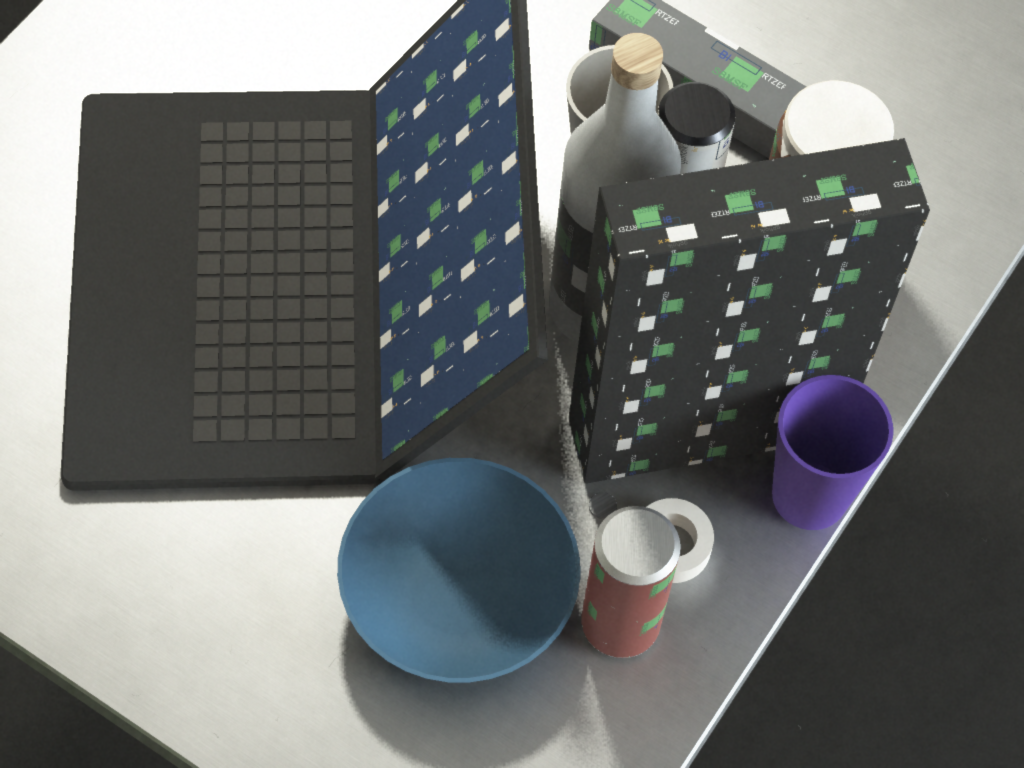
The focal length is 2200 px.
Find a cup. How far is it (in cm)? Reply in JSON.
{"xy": [829, 442], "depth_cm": 150.2}
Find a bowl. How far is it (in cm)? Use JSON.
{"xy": [458, 570], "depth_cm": 148.0}
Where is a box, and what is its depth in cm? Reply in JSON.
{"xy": [734, 300], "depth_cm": 132.5}
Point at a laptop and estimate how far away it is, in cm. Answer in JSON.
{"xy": [305, 269], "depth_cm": 157.4}
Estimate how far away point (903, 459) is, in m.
2.41
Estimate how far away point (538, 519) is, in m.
1.48
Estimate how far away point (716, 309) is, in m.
1.33
